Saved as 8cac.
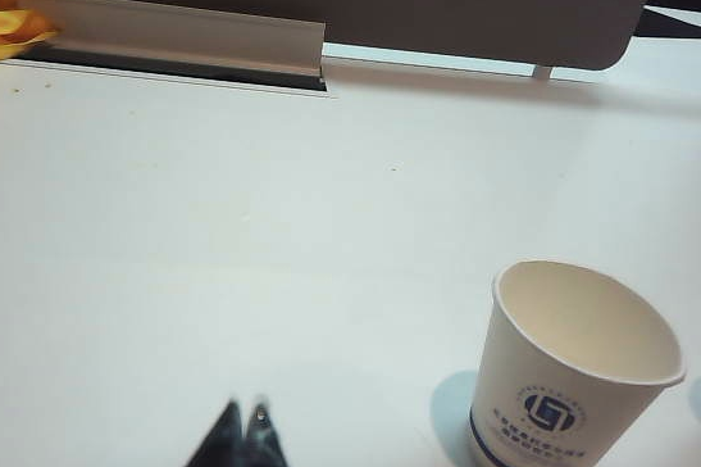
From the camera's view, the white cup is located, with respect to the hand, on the right.
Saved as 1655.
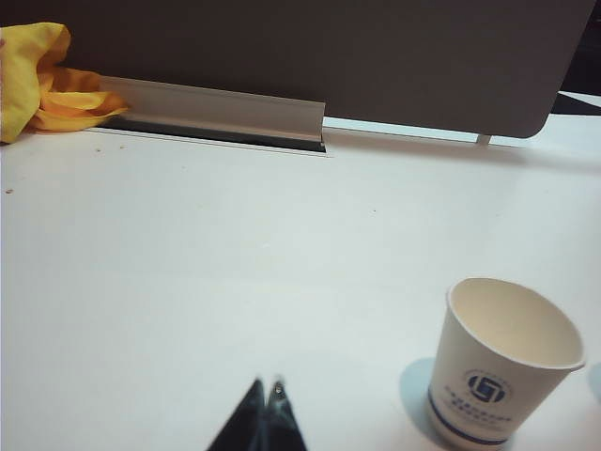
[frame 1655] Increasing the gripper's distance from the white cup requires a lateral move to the left.
